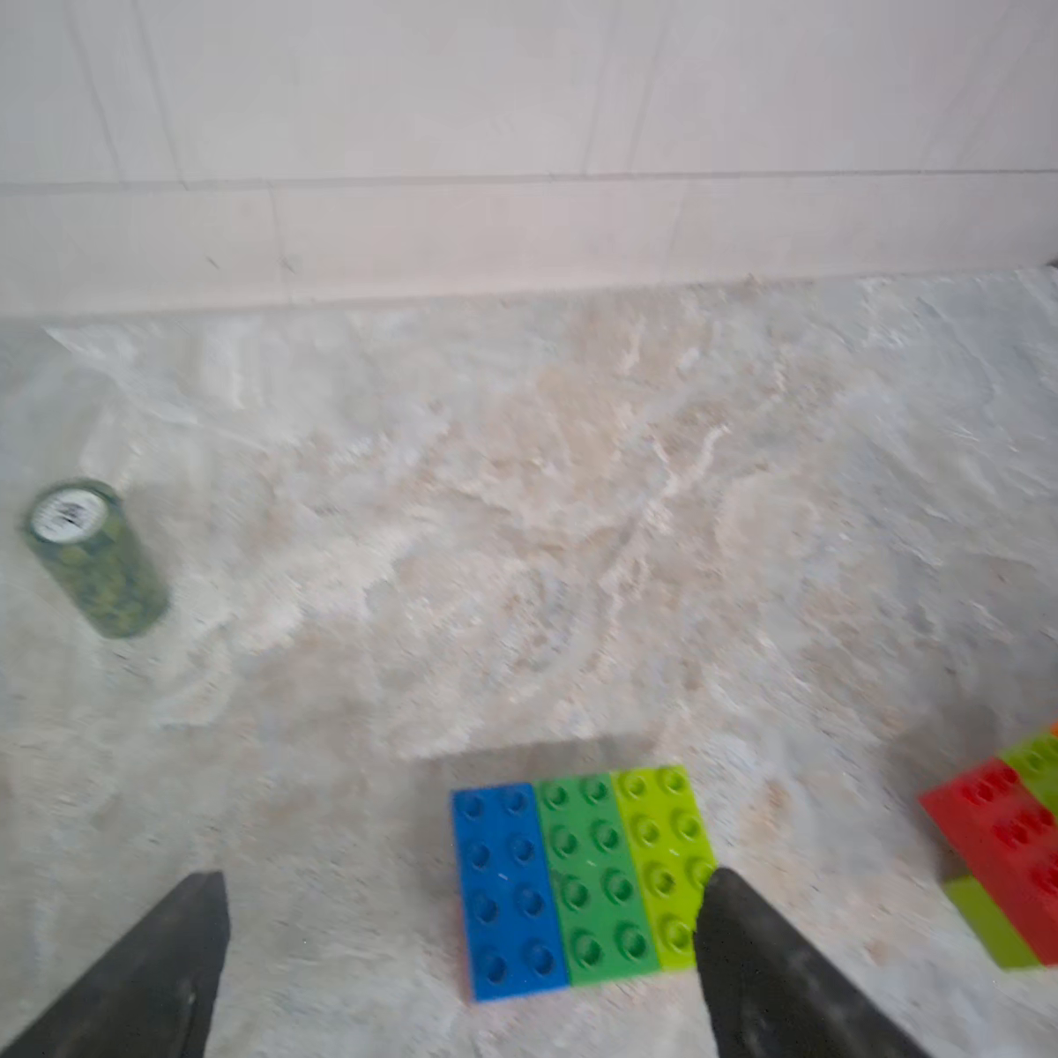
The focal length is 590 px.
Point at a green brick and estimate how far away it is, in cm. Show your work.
Location: (594, 879)
Opposite edges: (551, 886), (634, 869)
Size in the image = √((634 − 551)² + (886 − 869)²) = 85 px
Real size ≈ 3.0 cm
Distance = focal length × real size / size in the image = 590 × 3.0 / 85 = 20.8 cm
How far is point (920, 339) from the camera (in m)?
0.48
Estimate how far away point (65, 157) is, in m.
0.37
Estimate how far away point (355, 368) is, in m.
0.41
